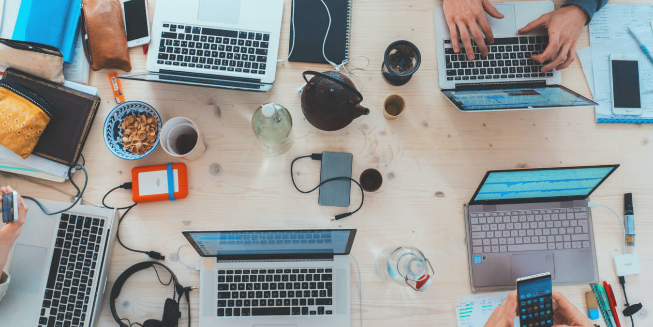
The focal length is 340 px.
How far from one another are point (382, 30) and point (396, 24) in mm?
50

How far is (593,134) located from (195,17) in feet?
4.19

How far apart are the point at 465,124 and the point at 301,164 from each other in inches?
20.8

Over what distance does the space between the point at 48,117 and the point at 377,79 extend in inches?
37.4

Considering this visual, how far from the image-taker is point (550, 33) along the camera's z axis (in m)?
1.00

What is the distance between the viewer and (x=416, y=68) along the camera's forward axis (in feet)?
3.10

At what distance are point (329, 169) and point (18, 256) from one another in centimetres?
87

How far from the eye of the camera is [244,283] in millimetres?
948

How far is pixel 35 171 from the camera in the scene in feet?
3.22

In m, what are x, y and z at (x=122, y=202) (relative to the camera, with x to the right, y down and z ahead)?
(-0.61, 0.12, 1.01)

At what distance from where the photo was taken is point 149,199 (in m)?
1.00

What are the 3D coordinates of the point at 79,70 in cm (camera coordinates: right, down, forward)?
(-75, -28, 103)

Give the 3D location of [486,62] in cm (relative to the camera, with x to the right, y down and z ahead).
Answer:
(49, -31, 103)

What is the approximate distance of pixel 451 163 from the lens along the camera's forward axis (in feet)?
3.43

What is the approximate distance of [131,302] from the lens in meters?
0.97

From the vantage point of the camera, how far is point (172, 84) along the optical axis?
106 centimetres

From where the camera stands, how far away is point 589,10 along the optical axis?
104 cm

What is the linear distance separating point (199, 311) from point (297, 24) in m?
0.89
